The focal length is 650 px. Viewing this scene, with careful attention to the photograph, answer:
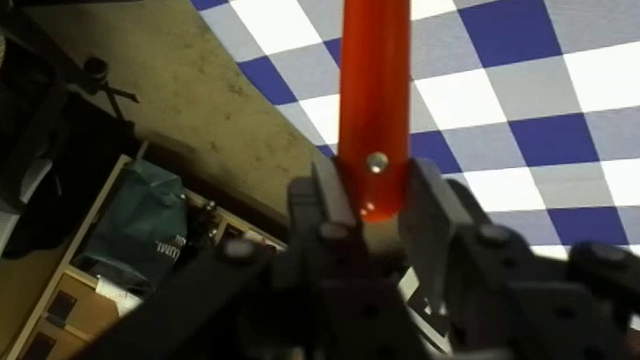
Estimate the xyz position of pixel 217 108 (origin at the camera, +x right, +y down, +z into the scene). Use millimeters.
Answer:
(-282, -195, 1741)

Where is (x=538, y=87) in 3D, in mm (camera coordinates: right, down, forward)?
(120, -52, 372)

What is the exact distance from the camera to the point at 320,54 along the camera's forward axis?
399mm

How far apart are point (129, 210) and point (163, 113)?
29.2cm

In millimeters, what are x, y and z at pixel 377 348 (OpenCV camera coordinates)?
(8, 23, 95)

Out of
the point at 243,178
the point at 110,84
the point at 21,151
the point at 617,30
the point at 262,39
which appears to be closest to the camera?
the point at 617,30

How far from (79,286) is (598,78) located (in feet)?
5.23

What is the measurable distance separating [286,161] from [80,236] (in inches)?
23.76

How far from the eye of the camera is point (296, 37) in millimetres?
393

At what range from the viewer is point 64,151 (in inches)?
71.46

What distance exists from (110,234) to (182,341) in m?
1.74

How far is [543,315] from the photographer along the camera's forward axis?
10.4 cm

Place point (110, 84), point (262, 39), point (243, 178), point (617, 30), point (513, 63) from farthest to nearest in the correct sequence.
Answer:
point (243, 178), point (110, 84), point (262, 39), point (513, 63), point (617, 30)

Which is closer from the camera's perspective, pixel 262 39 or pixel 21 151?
pixel 262 39

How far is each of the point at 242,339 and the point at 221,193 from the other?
197.1 centimetres

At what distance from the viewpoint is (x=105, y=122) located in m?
1.88

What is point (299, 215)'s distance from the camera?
14.6 centimetres

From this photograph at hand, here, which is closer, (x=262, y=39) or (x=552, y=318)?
(x=552, y=318)

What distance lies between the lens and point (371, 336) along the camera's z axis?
0.10 m

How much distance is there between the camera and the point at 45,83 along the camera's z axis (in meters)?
1.22

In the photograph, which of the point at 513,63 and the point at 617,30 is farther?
the point at 513,63

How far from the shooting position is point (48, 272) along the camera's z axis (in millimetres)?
1716

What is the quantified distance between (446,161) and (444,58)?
0.09 meters
